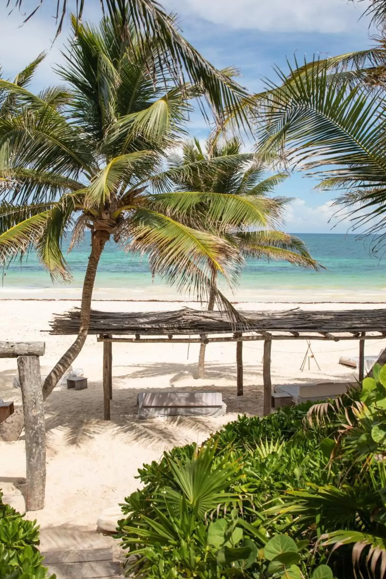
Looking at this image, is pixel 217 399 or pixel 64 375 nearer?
pixel 217 399

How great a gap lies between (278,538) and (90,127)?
7640mm

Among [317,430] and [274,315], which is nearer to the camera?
[317,430]

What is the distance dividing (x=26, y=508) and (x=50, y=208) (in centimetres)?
456

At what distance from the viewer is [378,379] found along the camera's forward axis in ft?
11.5

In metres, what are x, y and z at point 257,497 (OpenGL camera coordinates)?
(0.49, -1.60, -3.99)

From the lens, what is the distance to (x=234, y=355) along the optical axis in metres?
18.4

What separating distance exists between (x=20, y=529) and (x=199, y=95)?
3296 millimetres

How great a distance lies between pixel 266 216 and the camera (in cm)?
841

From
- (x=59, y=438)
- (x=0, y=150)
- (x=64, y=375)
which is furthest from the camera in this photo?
(x=64, y=375)

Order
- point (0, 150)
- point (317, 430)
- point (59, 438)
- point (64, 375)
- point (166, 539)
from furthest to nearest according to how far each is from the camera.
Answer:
point (64, 375) > point (59, 438) > point (0, 150) > point (317, 430) > point (166, 539)

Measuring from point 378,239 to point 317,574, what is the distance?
2.16 m

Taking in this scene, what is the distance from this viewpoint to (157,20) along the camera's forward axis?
127 inches

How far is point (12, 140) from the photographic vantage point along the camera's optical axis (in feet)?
26.0

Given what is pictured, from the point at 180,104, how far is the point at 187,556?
7.12 metres

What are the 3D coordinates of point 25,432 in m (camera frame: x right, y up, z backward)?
(-2.17, -1.85, -6.60)

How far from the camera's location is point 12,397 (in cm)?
1299

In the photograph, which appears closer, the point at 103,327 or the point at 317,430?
the point at 317,430

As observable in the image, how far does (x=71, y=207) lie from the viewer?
8.18m

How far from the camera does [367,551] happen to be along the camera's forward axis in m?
3.32

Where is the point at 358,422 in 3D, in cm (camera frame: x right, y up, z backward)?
(116, -93, -364)

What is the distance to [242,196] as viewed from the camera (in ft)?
27.3

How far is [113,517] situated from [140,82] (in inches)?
266
